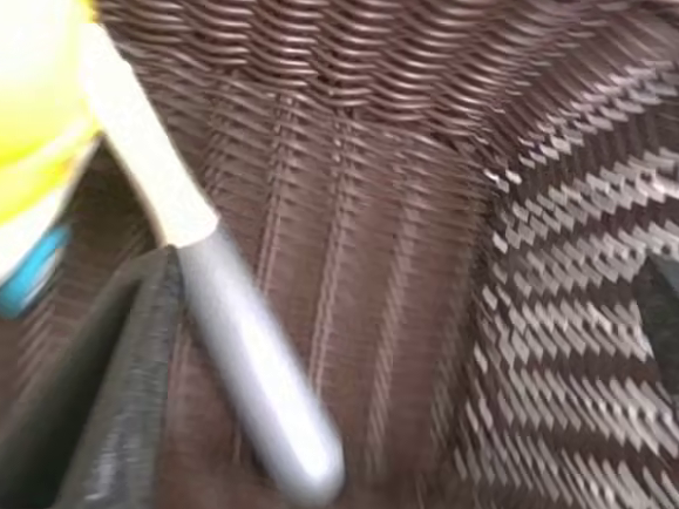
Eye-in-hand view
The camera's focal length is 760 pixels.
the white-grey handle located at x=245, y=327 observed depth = 220mm
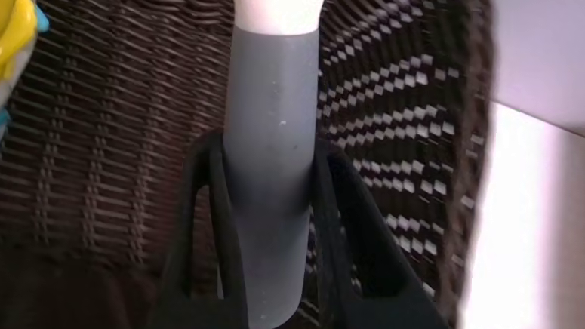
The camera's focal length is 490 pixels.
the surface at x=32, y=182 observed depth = 206mm
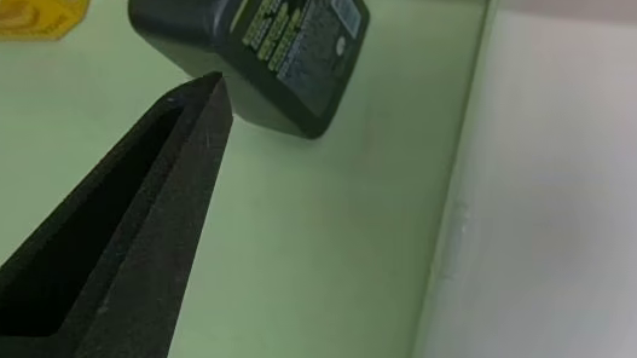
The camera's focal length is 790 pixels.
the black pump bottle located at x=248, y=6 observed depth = 250mm
